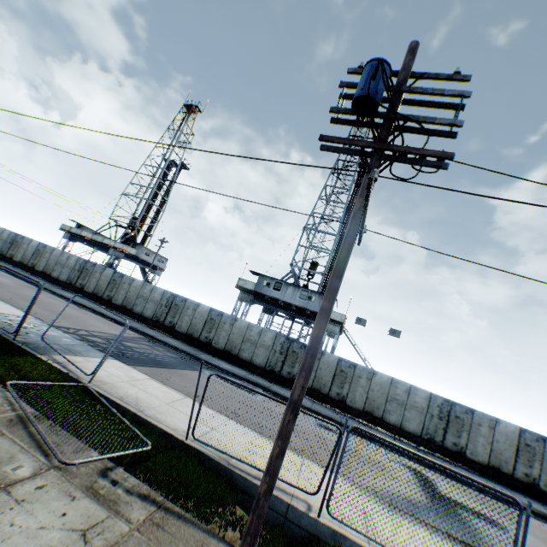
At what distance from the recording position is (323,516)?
6.41 metres

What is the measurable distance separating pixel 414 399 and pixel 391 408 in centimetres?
161

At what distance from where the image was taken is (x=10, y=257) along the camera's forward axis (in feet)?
98.6

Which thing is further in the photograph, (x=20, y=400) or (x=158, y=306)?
(x=158, y=306)

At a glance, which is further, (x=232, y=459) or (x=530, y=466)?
(x=530, y=466)

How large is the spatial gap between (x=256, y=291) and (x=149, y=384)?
16.3 metres

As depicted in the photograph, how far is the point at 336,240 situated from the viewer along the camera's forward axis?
29.9 metres

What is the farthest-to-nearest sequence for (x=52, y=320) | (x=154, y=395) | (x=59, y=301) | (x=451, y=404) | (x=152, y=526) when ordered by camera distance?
(x=59, y=301) → (x=451, y=404) → (x=52, y=320) → (x=154, y=395) → (x=152, y=526)

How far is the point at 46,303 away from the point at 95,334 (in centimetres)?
621

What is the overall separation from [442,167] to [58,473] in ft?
28.3

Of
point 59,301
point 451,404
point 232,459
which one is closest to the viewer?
point 232,459

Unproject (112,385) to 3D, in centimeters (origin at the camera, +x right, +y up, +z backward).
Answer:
(-540, -374, -917)

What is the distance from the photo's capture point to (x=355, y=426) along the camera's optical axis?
666cm

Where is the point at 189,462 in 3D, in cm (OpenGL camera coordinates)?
(-200, -450, -650)

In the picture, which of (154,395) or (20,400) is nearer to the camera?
(20,400)

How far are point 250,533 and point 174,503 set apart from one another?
93.8 inches

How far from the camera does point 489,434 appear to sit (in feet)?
54.5

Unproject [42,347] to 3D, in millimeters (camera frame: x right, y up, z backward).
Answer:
(-8539, -2731, -10102)

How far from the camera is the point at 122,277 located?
85.1ft

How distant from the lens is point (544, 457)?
15766 millimetres

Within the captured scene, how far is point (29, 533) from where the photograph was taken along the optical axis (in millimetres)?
3633

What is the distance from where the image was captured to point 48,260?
28703mm

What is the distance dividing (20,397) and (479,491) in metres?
19.4
